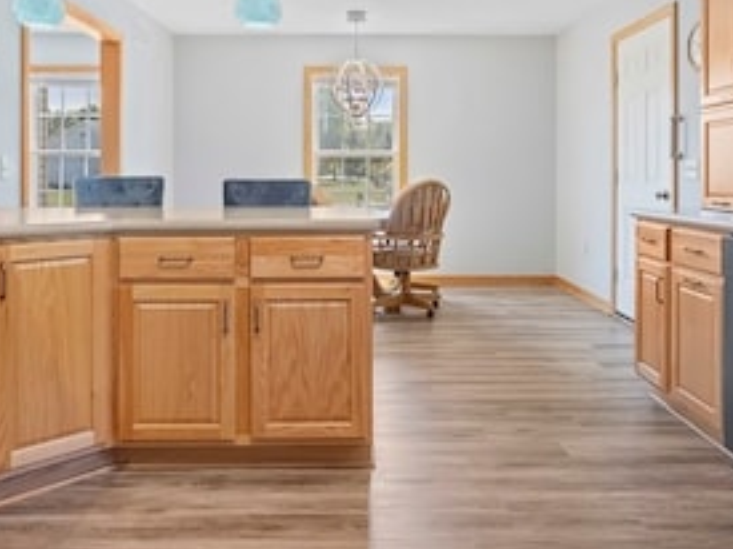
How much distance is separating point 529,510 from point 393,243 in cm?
368

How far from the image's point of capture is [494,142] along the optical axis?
7.74 metres

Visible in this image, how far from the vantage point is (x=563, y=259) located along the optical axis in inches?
298

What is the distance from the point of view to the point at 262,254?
2847 millimetres

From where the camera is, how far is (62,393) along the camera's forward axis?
2.74m

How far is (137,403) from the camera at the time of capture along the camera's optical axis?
2893 millimetres

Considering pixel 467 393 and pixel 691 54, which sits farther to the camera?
pixel 691 54

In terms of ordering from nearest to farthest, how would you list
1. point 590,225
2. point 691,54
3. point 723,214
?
point 723,214 → point 691,54 → point 590,225

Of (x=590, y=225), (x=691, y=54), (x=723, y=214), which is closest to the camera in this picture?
(x=723, y=214)

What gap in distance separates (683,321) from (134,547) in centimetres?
221

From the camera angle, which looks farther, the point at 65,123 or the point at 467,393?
the point at 65,123

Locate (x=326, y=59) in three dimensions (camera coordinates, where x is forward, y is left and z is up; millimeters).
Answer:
(7643, 376, 2047)

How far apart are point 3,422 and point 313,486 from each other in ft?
3.28

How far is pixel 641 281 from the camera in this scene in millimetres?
3748

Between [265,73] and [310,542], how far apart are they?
19.7ft

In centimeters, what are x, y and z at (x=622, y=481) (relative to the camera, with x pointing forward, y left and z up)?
(284, -86, -69)

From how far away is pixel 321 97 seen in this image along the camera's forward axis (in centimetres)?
771

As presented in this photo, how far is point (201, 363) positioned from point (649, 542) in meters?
1.52

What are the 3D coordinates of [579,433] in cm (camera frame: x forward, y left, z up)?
(335, -86, -63)

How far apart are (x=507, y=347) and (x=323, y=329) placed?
2354mm

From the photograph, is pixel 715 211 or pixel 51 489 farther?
pixel 715 211

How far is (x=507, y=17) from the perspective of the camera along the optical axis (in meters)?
6.80

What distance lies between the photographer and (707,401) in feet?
10.2
